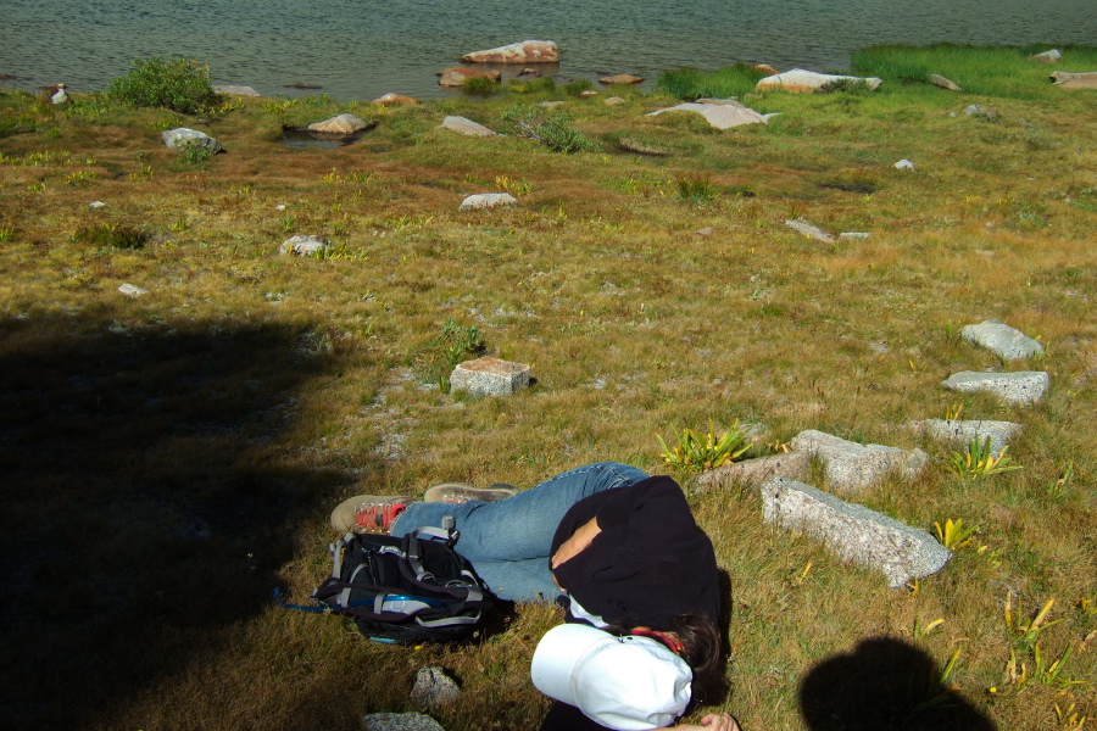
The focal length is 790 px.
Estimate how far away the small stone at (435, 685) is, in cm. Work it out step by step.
Opposite edges: (411, 692), (460, 692)
True size: about 22.5 cm
Size in pixels = 460 - 411 = 49 px
Distance = focal length * true size / size in pixels = 790 * 22.5 / 49 = 362.8 cm
